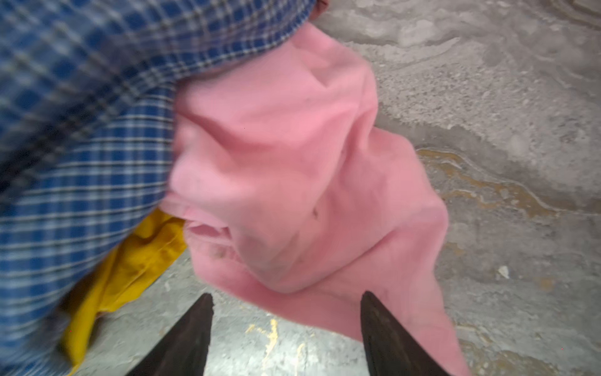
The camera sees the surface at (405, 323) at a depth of 0.105 metres.
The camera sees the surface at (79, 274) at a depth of 0.072 metres.
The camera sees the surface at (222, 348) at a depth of 0.141 metres.
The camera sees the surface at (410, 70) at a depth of 0.141 metres.
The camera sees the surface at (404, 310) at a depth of 0.106 metres.
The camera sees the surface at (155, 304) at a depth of 0.152 metres.
